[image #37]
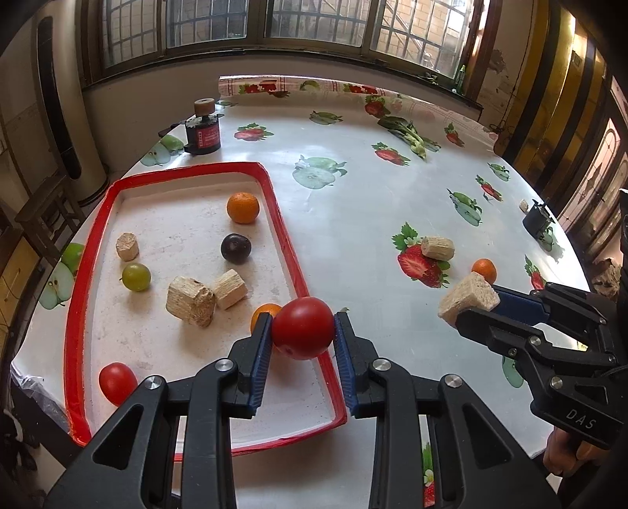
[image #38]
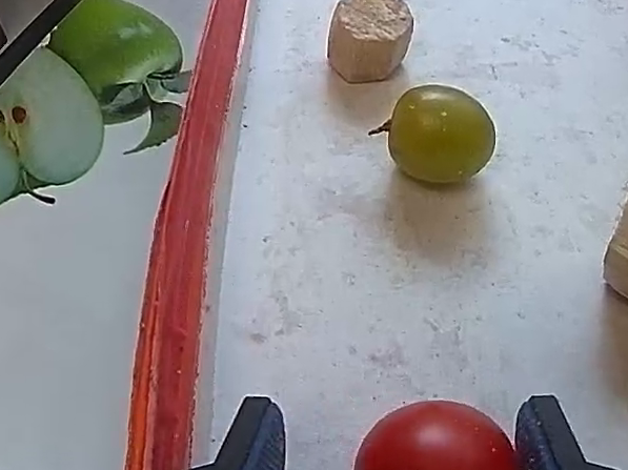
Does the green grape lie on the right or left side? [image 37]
left
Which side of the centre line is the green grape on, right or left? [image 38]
right
